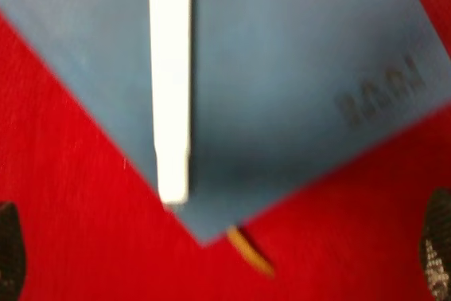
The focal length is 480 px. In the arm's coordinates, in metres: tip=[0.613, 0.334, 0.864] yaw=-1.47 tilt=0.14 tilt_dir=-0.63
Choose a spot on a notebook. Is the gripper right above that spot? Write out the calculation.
Notebook: pixel (293, 38)
Spot straight below the gripper: (188, 111)
Offset right in the picture ≈ 0.050 m
Offset up in the picture ≈ 0.031 m
Picture right, in the arm's axes = (cos(yaw), sin(yaw)) = (cos(-1.47), sin(-1.47)) = (0.101, -0.995)
Picture up, in the arm's axes = (-sin(yaw), cos(yaw)) = (0.995, 0.101)
Move = offset right × picture right + offset up × picture up = 0.050 × (0.101, -0.995) + 0.031 × (0.995, 0.101) = (0.036, -0.047) m
Target = tip + move = (0.613, 0.334) + (0.036, -0.047) = (0.649, 0.287) m
Distance to move = √(0.036² + (-0.047)²) = 0.059 m
Lined up (within 0.02 m)? 0.059 ≥ 0.02, so no
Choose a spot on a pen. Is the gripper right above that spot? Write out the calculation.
Pen: pixel (170, 78)
Spot straight below the gripper: (188, 111)
Offset right in the picture ≈ -0.007 m
Offset up in the picture ≈ 0.016 m
Picture right, in the arm's axes = (cos(yaw), sin(yaw)) = (cos(-1.47), sin(-1.47)) = (0.101, -0.995)
Picture up, in the arm's axes = (-sin(yaw), cos(yaw)) = (0.995, 0.101)
Move = offset right × picture right + offset up × picture up = -0.007 × (0.101, -0.995) + 0.016 × (0.995, 0.101) = (0.015, 0.009) m
Target = tip + move = (0.613, 0.334) + (0.015, 0.009) = (0.628, 0.343) m
Distance to move = √(0.015² + 0.009²) = 0.017 m
Lined up (within 0.02 m)? 0.017 < 0.02, so yes
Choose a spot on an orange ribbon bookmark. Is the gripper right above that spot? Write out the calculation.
Orange ribbon bookmark: pixel (250, 252)
Spot straight below the gripper: (188, 111)
Offset right in the picture ≈ 0.034 m
Offset up in the picture ≈ -0.089 m
Picture right, in the arm's axes = (cos(yaw), sin(yaw)) = (cos(-1.47), sin(-1.47)) = (0.101, -0.995)
Picture up, in the arm's axes = (-sin(yaw), cos(yaw)) = (0.995, 0.101)
Move = offset right × picture right + offset up × picture up = 0.034 × (0.101, -0.995) + (-0.089) × (0.995, 0.101) = (-0.085, -0.043) m
Target = tip + move = (0.613, 0.334) + (-0.085, -0.043) = (0.528, 0.291) m
Distance to move = √((-0.085)² + (-0.043)²) = 0.095 m
Lined up (within 0.02 m)? 0.095 ≥ 0.02, so no
